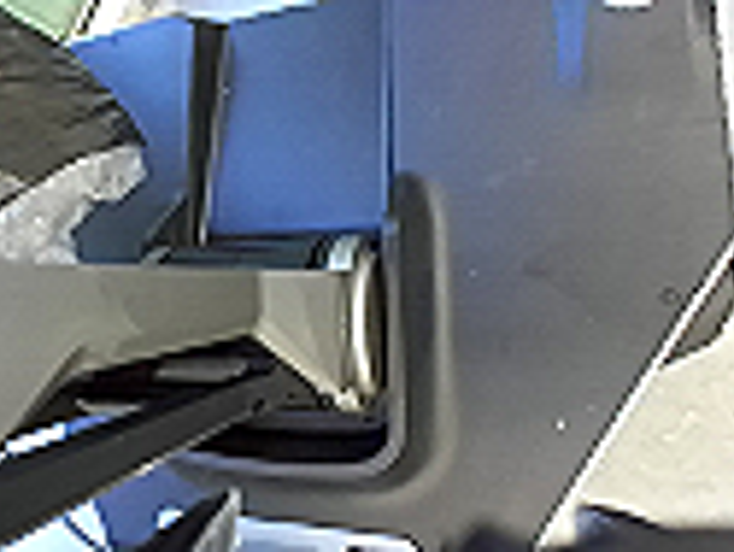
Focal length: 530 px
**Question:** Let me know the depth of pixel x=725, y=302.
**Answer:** Looks like 15 in.

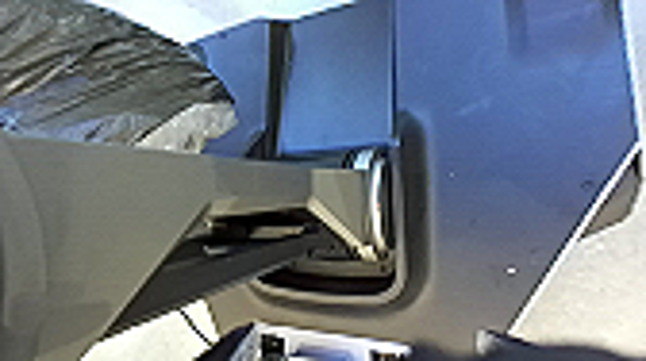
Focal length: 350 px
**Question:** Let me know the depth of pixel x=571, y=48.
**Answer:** Looks like 14 in.

